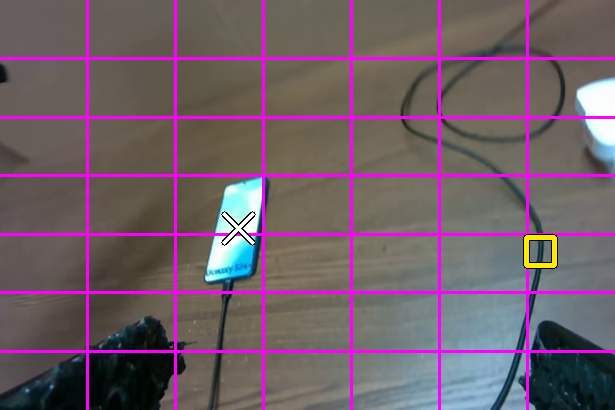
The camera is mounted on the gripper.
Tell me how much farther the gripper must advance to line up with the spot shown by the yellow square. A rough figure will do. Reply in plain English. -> Roughly 0.23 m ahead of the tips.
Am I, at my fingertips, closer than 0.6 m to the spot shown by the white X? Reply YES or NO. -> YES
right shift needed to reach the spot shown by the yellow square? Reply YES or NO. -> YES
